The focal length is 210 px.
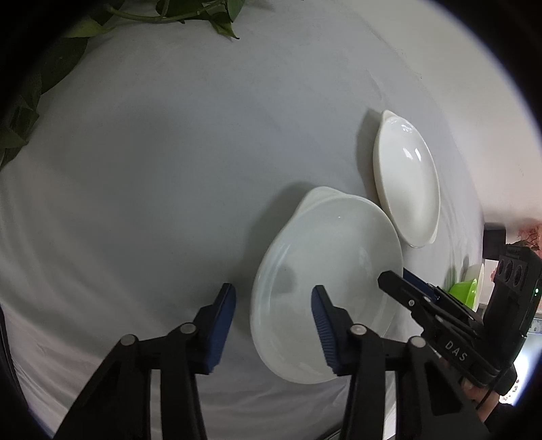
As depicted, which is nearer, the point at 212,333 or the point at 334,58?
the point at 212,333

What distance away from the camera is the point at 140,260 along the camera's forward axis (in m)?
0.102

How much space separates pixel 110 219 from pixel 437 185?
357mm

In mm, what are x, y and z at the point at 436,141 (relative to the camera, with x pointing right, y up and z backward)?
(299, 161, -264)

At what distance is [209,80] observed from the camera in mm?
114

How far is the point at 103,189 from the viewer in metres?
0.091

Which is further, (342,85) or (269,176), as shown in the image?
(342,85)

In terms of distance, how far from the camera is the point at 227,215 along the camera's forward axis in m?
0.123

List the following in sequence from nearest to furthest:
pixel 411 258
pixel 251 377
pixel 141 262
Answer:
pixel 141 262 → pixel 251 377 → pixel 411 258

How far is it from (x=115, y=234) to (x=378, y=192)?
0.209m

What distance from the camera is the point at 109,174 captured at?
0.092 m

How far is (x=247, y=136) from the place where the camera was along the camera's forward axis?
127 mm

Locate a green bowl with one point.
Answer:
(464, 291)

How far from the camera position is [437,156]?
0.859ft

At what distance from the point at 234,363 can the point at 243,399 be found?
0.144 ft

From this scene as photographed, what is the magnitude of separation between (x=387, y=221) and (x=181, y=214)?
0.505 feet

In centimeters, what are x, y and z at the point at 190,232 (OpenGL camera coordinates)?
(-4.7, -0.1, -11.4)

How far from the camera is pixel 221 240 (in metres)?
0.122
